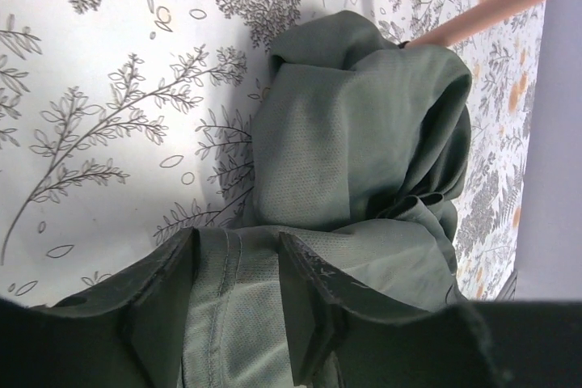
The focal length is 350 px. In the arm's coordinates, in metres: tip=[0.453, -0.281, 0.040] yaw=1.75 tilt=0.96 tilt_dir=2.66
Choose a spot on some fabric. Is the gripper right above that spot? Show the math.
Fabric: at (360, 128)
Where the gripper would land: (237, 241)
Error right in the image: about 0.055 m
Error up in the image: about 0.048 m
Image right, in the arm's axes = (cos(yaw), sin(yaw)) = (cos(1.75), sin(1.75)) = (-0.178, 0.984)
Image up, in the arm's axes = (-sin(yaw), cos(yaw)) = (-0.984, -0.178)
Move = error right * image right + error up * image up = 0.055 * (-0.178, 0.984) + 0.048 * (-0.984, -0.178) = (-0.057, 0.046) m
New position = tip + move = (0.453, -0.281) + (-0.057, 0.046) = (0.396, -0.235) m
Distance to move = sqrt((-0.057)^2 + 0.046^2) = 0.073 m
Lined up (within 0.02 m)? 0.073 >= 0.02, so no
